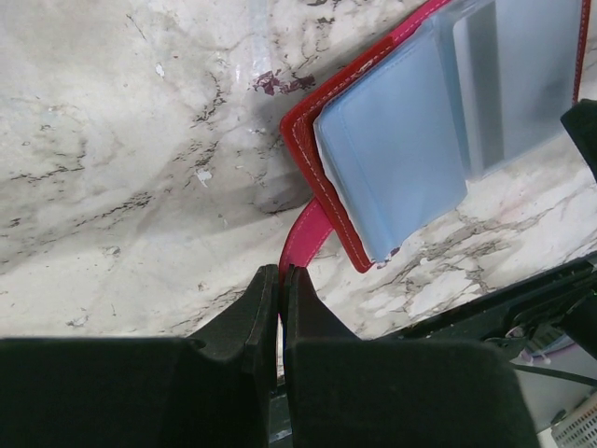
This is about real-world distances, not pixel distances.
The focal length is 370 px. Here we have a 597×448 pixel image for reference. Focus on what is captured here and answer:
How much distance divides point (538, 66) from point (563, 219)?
176 mm

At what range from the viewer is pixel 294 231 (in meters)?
0.151

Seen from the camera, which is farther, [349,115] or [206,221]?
[206,221]

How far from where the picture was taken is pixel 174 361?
0.131 feet

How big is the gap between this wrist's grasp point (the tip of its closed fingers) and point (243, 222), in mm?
42

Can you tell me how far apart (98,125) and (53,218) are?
0.142 feet

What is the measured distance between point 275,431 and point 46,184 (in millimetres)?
258

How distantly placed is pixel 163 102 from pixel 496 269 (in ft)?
0.924

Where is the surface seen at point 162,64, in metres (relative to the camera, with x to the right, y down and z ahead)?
(-0.048, -0.057, 0.126)

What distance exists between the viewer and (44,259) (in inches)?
5.91

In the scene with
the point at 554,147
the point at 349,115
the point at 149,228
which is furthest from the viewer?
the point at 554,147

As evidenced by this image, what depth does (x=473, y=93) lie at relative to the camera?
6.61 inches

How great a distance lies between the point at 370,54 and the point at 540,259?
274 mm

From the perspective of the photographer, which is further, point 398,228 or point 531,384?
point 398,228

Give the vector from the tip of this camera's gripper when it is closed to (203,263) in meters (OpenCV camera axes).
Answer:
(-0.042, -0.001, 0.034)

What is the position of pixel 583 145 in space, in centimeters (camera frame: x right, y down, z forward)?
(12.2, -3.6, 15.7)

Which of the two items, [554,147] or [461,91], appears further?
[554,147]

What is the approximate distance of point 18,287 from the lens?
15.3 cm

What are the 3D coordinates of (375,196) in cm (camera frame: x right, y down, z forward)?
(3.3, -1.4, 16.3)

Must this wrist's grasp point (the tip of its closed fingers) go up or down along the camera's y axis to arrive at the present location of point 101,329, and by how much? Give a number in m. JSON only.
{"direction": "down", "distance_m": 0.032}

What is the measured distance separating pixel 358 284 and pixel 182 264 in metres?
0.116

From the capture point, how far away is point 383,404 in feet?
0.098

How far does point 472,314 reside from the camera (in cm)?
32.7

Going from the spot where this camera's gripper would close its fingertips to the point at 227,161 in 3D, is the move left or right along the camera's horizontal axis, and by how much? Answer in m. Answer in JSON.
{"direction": "left", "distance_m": 0.025}

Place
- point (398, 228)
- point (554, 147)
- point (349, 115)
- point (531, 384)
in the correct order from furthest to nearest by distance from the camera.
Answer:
1. point (554, 147)
2. point (398, 228)
3. point (349, 115)
4. point (531, 384)

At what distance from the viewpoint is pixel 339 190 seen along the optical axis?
0.155 m

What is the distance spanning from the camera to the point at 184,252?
0.572 feet
